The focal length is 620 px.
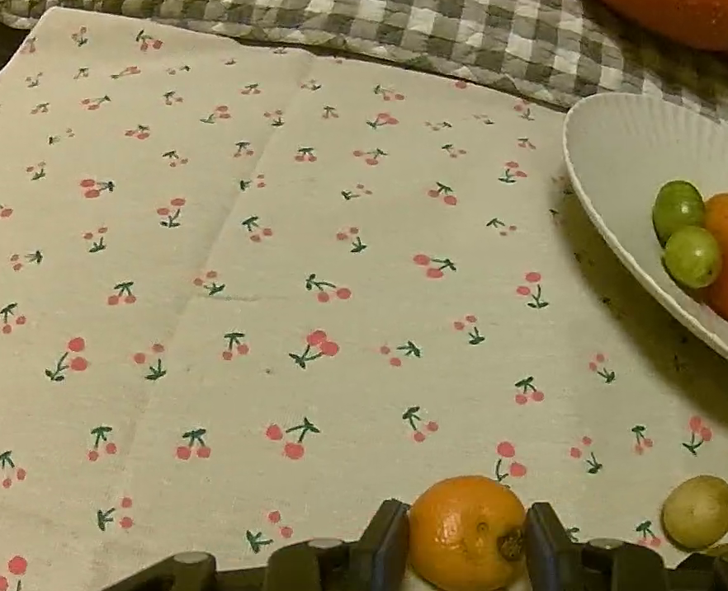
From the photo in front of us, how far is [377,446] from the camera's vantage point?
19.2cm

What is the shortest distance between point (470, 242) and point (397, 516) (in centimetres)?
15.0

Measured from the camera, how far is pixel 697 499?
17.2 centimetres

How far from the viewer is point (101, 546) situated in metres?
0.155

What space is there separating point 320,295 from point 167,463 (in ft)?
0.284

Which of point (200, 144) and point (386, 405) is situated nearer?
point (386, 405)

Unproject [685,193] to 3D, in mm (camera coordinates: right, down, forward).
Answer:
(153, -54, 267)

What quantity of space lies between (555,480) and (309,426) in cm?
8.3

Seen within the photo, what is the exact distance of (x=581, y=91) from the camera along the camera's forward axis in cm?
35.1

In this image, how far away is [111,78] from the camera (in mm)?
316

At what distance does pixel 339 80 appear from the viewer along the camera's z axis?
0.341 meters

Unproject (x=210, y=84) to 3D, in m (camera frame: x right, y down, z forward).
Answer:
(-0.088, -0.117, 0.321)

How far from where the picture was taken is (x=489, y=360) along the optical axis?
0.223 metres

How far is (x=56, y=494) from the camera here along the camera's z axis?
16.3 centimetres

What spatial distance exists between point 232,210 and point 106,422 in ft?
0.353

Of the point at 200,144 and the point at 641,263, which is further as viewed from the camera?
the point at 200,144

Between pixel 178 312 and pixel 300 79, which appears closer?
pixel 178 312

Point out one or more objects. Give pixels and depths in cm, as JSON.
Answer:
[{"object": "yellow fruit", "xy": [701, 511], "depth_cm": 16.9}, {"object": "cherry-print counter", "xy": [146, 280], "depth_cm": 22.2}, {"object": "orange", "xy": [468, 533], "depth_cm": 14.7}]
